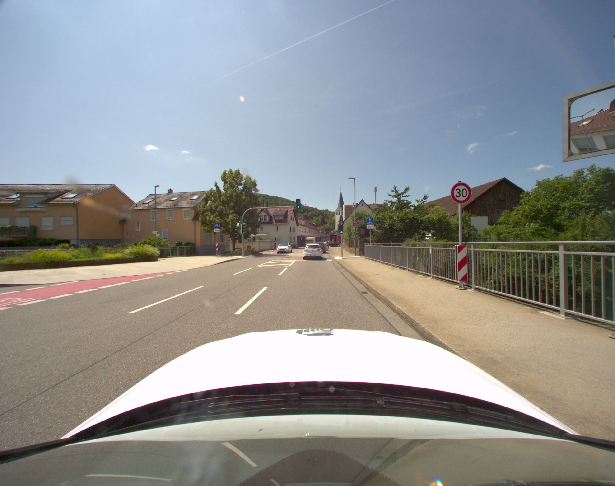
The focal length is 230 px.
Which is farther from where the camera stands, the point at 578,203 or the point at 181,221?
the point at 181,221

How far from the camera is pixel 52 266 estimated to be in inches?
505

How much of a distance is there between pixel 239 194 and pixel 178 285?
830 inches

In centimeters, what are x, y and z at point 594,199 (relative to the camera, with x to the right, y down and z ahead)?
(2005, -292, 1630)

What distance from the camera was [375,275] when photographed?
31.4 ft

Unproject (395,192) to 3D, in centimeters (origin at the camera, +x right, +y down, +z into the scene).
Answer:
(893, -519, 2445)

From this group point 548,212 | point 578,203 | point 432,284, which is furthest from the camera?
point 548,212

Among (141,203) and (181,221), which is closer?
(181,221)

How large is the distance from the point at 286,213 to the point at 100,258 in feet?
169

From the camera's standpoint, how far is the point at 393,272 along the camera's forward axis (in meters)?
10.3

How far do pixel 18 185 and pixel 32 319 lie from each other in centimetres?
4516

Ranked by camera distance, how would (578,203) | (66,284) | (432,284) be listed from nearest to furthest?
(432,284), (66,284), (578,203)

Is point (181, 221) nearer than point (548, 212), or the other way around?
point (548, 212)

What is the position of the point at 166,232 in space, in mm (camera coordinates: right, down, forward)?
(-20657, -1223, 32647)

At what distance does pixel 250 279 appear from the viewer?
9.53 meters

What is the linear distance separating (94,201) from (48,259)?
23.8 m

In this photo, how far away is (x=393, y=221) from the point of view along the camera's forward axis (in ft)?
76.7

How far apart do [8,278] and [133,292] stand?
302 inches

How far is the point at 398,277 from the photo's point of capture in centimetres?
904

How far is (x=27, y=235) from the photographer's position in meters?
27.6

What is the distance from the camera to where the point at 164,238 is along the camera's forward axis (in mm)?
32686

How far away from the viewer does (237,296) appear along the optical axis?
6586 mm

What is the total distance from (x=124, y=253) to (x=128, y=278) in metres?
7.40
